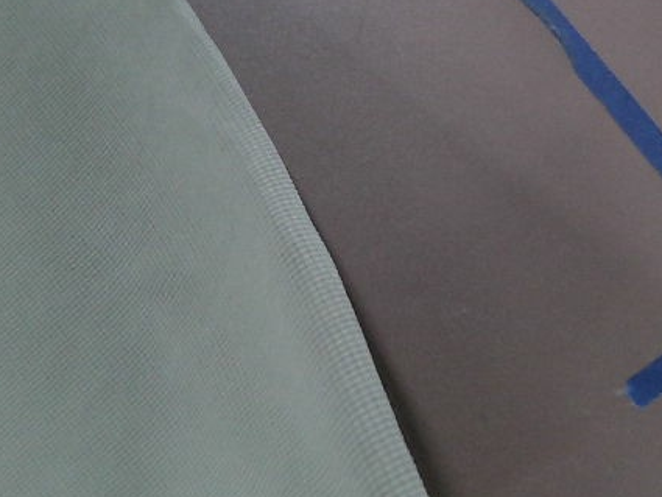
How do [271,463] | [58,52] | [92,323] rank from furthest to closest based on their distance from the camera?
[58,52] → [92,323] → [271,463]

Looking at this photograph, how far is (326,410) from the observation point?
211 millimetres

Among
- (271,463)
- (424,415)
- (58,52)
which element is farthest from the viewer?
(58,52)

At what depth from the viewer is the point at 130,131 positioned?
0.28m

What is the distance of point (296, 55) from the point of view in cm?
27.5

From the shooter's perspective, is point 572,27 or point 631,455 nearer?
point 631,455

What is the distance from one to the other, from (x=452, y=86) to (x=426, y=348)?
0.313 ft

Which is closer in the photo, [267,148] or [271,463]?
[271,463]

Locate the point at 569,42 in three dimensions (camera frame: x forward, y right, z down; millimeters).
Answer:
(253, 86, -74)

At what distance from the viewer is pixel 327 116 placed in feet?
0.88

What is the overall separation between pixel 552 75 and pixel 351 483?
0.514ft

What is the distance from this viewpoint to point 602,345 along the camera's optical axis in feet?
0.78

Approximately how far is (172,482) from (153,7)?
177mm

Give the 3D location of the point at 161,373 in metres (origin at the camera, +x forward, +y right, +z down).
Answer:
(0.258, -0.059, 0.044)

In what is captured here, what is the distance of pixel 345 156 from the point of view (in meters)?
0.27

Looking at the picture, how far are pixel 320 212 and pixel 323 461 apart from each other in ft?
0.31

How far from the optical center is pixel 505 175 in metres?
0.25

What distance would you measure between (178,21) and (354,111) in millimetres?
77

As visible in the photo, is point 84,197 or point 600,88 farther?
point 84,197

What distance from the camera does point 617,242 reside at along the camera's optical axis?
0.24 metres

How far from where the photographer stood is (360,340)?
205 millimetres

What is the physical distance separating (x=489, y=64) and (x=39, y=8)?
17.9 centimetres

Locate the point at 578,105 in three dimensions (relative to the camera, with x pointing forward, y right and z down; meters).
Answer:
(0.250, 0.088, -0.051)
